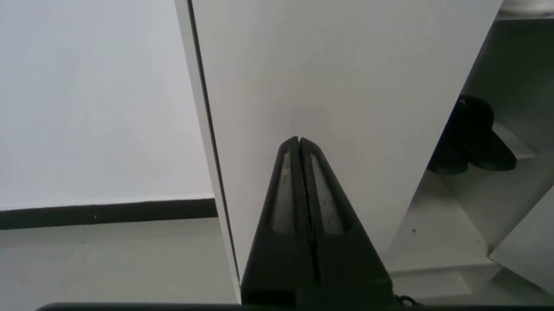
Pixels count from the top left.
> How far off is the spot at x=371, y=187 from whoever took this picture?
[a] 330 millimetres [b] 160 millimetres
a
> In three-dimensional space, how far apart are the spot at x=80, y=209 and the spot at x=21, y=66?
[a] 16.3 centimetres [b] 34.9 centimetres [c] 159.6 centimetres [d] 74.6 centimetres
b
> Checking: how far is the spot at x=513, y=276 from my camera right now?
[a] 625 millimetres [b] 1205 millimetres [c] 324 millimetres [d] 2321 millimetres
a
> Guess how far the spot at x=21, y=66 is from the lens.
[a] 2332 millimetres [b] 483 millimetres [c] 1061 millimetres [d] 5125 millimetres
b
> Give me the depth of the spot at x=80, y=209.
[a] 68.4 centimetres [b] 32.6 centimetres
a
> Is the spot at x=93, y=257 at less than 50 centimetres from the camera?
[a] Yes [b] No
b
